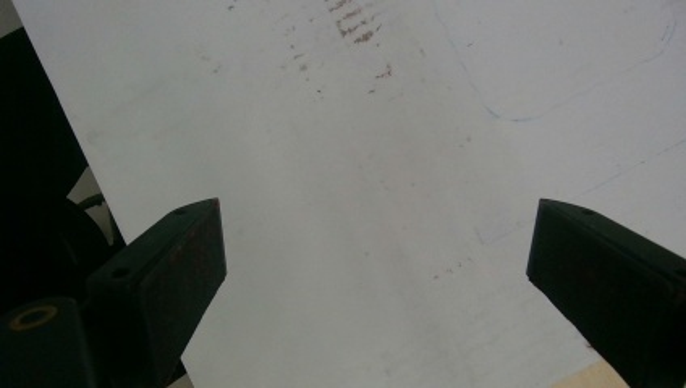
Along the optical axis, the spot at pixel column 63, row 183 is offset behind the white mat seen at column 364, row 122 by 20 centimetres.
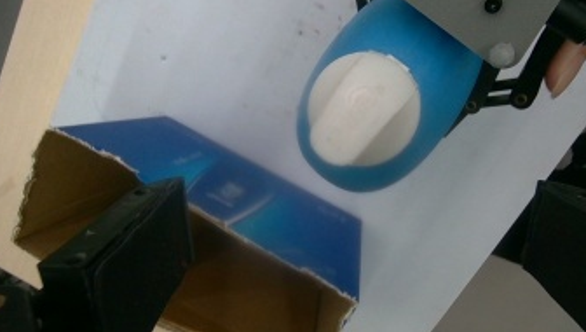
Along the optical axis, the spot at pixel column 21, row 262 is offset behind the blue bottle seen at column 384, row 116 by 42 centimetres.
